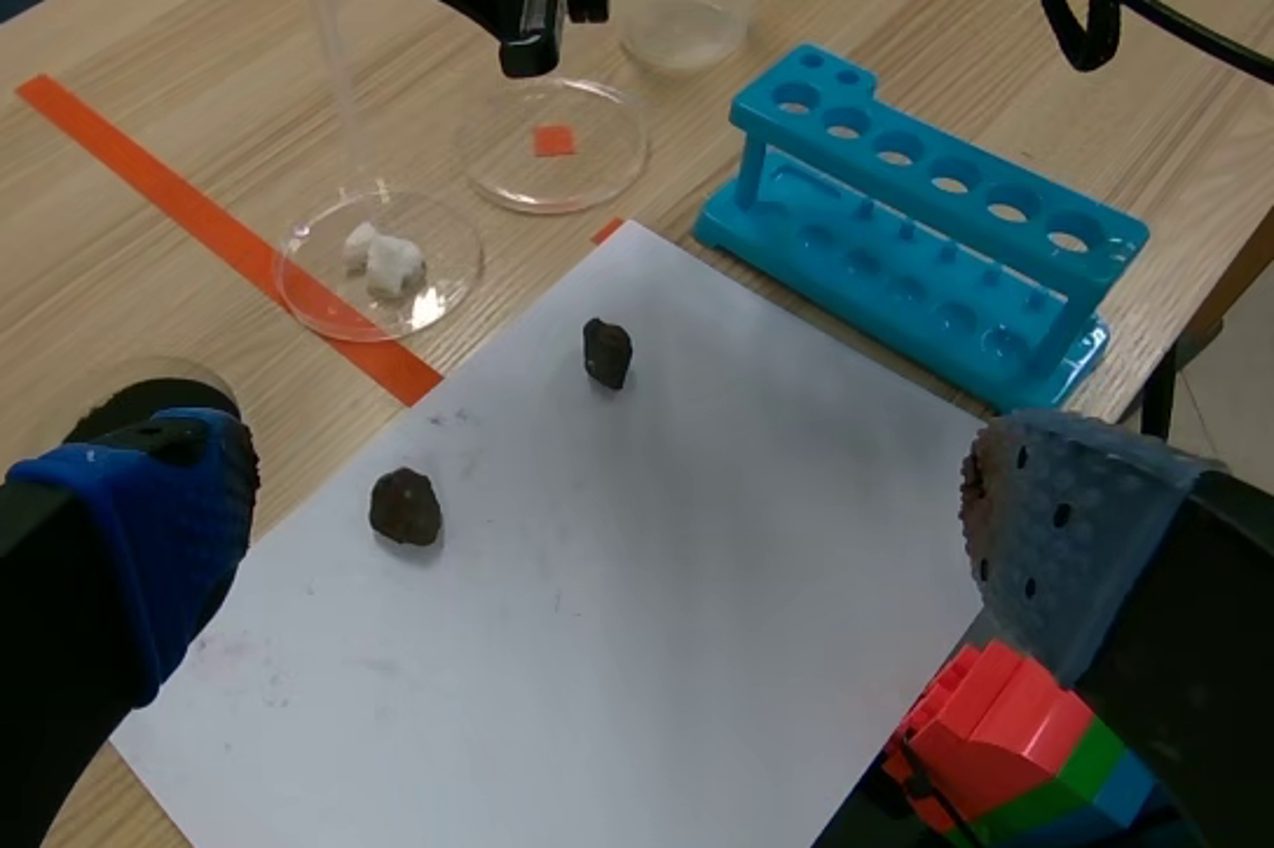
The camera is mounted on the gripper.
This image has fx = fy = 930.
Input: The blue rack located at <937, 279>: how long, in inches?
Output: about 6.3 in
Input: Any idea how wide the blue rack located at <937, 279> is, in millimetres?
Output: about 78 mm
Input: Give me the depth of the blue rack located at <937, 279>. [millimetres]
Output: about 371 mm
